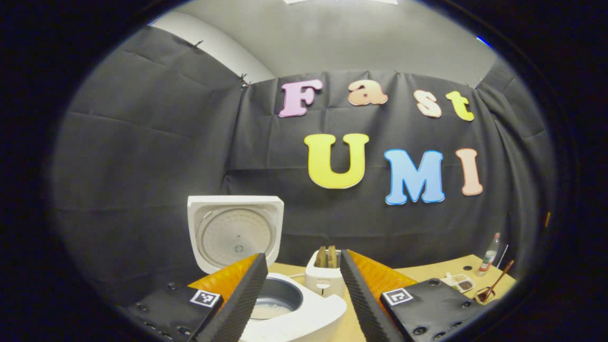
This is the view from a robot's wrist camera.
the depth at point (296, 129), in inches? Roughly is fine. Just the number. 39
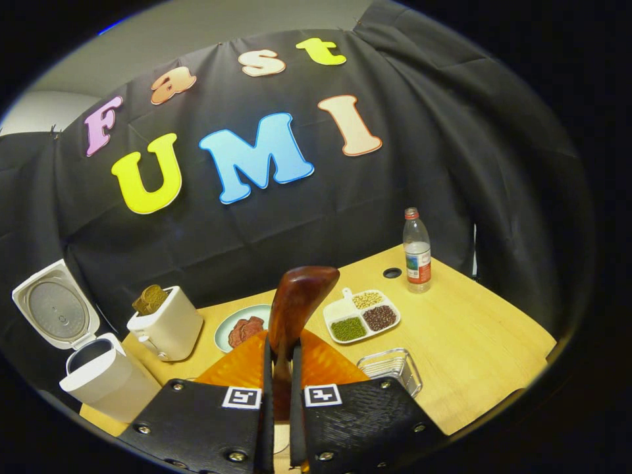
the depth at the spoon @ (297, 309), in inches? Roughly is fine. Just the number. 4
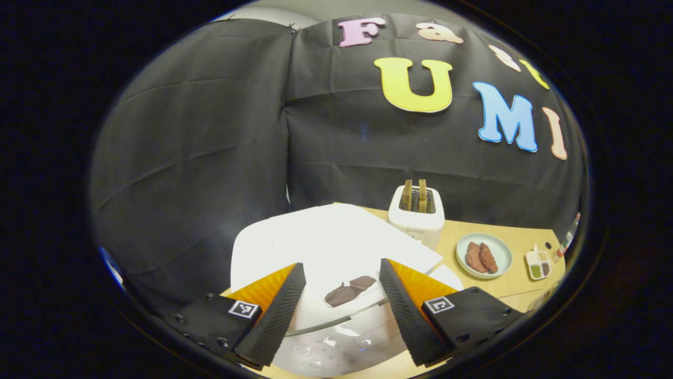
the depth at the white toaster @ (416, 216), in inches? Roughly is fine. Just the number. 13
